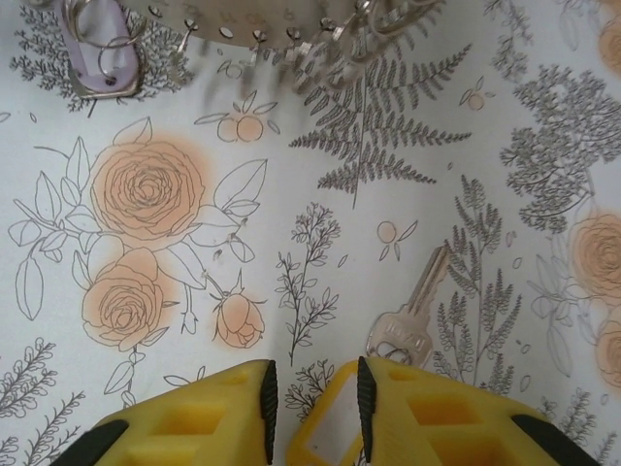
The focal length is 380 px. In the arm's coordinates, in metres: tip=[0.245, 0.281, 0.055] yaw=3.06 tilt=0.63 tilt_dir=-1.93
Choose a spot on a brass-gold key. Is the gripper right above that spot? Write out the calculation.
Brass-gold key: at (408, 316)
Spot straight below the gripper: (292, 352)
Offset right in the picture: about 0.045 m
Offset up in the picture: about 0.012 m
Picture right, in the arm's axes = (cos(yaw), sin(yaw)) = (cos(3.06), sin(3.06)) = (-0.997, 0.082)
Picture up, in the arm's axes = (-sin(yaw), cos(yaw)) = (-0.082, -0.997)
Move = offset right * picture right + offset up * picture up = 0.045 * (-0.997, 0.082) + 0.012 * (-0.082, -0.997) = (-0.046, -0.008) m
Target = tip + move = (0.245, 0.281) + (-0.046, -0.008) = (0.199, 0.273) m
Distance to move = sqrt((-0.046)^2 + (-0.008)^2) = 0.047 m
Lined up (within 0.02 m)? 0.047 >= 0.02, so no
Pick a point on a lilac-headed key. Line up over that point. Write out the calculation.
Lilac-headed key: at (103, 53)
Spot straight below the gripper: (292, 352)
Offset right in the picture: about -0.071 m
Offset up in the picture: about 0.111 m
Picture right, in the arm's axes = (cos(yaw), sin(yaw)) = (cos(3.06), sin(3.06)) = (-0.997, 0.082)
Picture up, in the arm's axes = (-sin(yaw), cos(yaw)) = (-0.082, -0.997)
Move = offset right * picture right + offset up * picture up = -0.071 * (-0.997, 0.082) + 0.111 * (-0.082, -0.997) = (0.062, -0.116) m
Target = tip + move = (0.245, 0.281) + (0.062, -0.116) = (0.307, 0.165) m
Distance to move = sqrt(0.062^2 + (-0.116)^2) = 0.132 m
Lined up before moving (within 0.02 m)? 0.132 >= 0.02, so no
